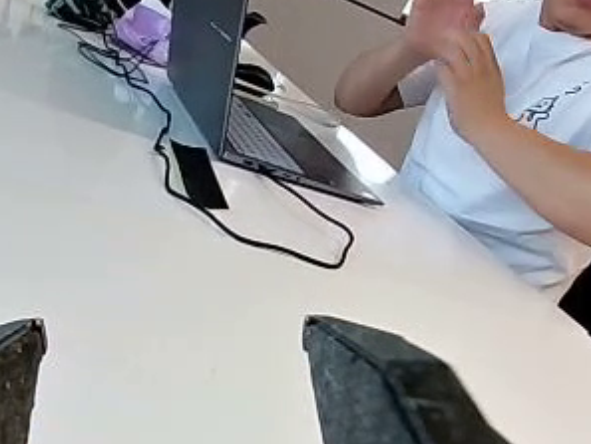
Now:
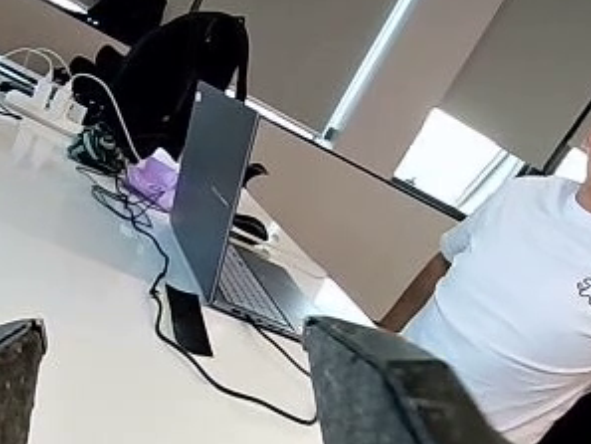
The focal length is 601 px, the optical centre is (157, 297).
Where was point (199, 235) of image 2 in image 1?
[201, 87]
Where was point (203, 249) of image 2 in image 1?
[206, 101]
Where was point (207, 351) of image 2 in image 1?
[222, 204]
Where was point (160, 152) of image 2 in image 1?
out of view
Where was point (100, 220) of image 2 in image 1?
[92, 78]
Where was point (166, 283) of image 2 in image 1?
[170, 139]
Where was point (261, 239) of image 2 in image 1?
[267, 90]
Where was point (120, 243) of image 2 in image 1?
[116, 102]
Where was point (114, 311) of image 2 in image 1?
[118, 172]
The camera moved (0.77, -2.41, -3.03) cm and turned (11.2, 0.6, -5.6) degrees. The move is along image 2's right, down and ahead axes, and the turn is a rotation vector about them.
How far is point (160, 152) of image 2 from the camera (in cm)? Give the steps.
Same point in image 1: out of view, so can't triangulate
Estimated depth ≈ 111.2 cm
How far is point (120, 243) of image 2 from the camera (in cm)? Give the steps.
Same point in image 1: (116, 102)
Lens distortion: small
With the camera's turn undone = (116, 102) rotated by (-11.2, -0.6, 5.6) degrees = (124, 222)
Disparity in y = 222 - 243 = -21 px
Pixels from centre = 222 - 297 = -75 px
Depth = (focal length * move down - pixels from centre * move ahead) / disparity = (601 * (-2.41) - (-75) * (-3.03)) / (-21) = (-1448.41 - 227.25) / (-21) = -1675.66 / (-21) = 79.8 cm
